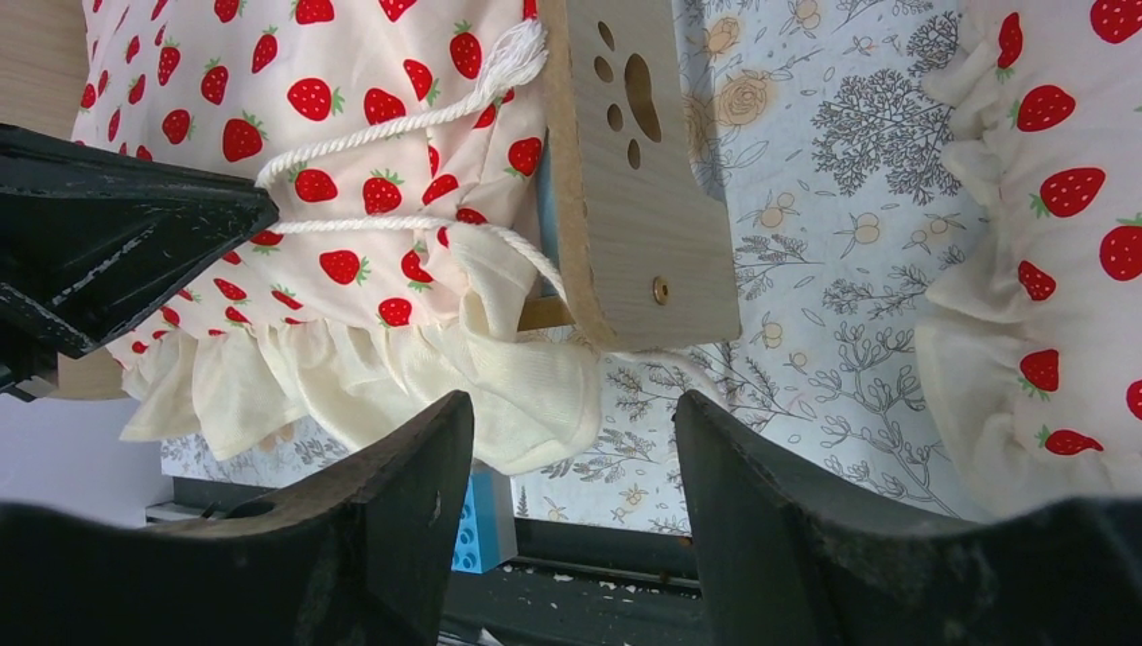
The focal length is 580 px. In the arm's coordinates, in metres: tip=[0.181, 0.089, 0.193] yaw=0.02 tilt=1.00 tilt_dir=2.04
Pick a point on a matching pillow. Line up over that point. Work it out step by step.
Matching pillow: pixel (1051, 242)
Where the gripper would land: (779, 357)
Gap right in the image ≈ 0.108 m
Gap up in the image ≈ 0.048 m
Image right, in the arm's axes = (cos(yaw), sin(yaw)) = (cos(0.02), sin(0.02)) = (1.000, 0.020)
Image up, in the arm's axes = (-sin(yaw), cos(yaw)) = (-0.020, 1.000)
Move = gap right × image right + gap up × image up = 0.108 × (1.000, 0.020) + 0.048 × (-0.020, 1.000) = (0.107, 0.050) m
Target = tip + move = (0.181, 0.089) + (0.107, 0.050) = (0.288, 0.139) m
Length of the move = √(0.107² + 0.050²) = 0.118 m
Lined up already (within 0.02 m)? 0.118 ≥ 0.02, so no
